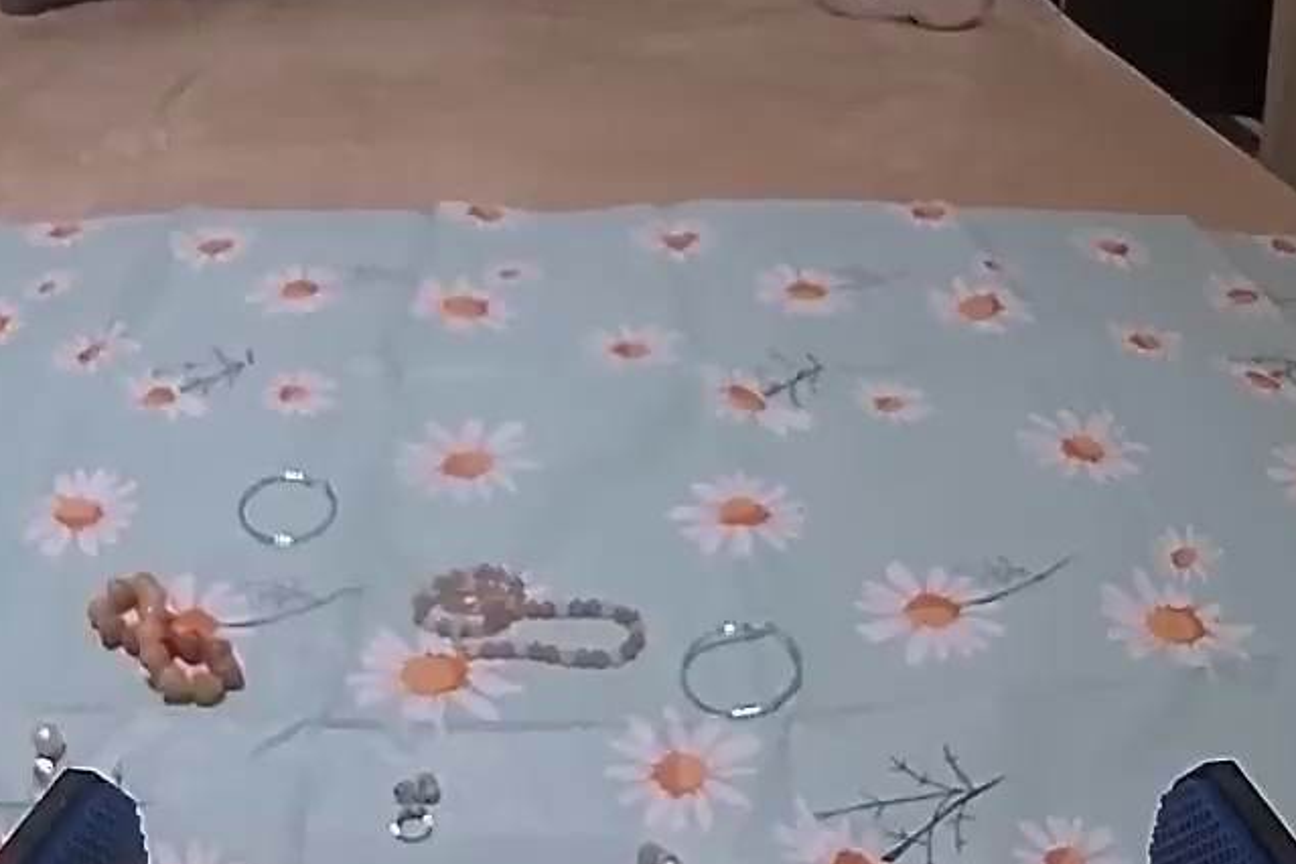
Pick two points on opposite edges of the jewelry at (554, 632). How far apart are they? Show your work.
Real size ≈ 9.6 cm
Edges: (418, 591), (637, 657)
Size in pixels = sqrt((637 - 418)^2 + (657 - 591)^2) = 229 px
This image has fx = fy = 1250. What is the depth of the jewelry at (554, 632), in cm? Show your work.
Distance = focal length * real size / size in pixels = 1250 * 9.6 / 229 = 52.4 cm
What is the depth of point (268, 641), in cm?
48.2
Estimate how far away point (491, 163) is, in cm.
91.9
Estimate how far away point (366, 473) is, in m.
0.577
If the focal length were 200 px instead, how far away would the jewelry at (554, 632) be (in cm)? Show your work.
Distance = focal length * real size / size in pixels = 200 * 9.6 / 229 = 8.4 cm
